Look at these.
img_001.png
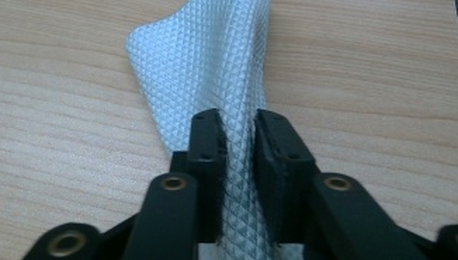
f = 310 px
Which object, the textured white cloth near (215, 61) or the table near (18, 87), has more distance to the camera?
It's the table.
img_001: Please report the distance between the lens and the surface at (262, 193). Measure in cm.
8.6 cm or so.
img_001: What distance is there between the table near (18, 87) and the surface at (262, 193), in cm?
My estimate is 13.3 cm.
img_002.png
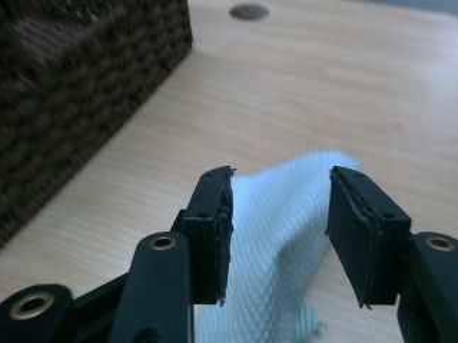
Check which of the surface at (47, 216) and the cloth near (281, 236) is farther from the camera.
The surface at (47, 216), I'd say.
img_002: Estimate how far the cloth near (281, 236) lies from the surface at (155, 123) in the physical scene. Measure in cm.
About 15.1 cm, straight-line.
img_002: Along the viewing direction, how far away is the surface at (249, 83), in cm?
That's 28.2 cm.
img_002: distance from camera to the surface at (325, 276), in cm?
Its depth is about 16.4 cm.
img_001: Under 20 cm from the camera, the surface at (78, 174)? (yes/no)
Yes
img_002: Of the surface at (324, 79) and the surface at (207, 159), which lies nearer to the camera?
The nearer one is the surface at (207, 159).
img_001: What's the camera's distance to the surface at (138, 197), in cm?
The camera is 12.6 cm from the surface at (138, 197).
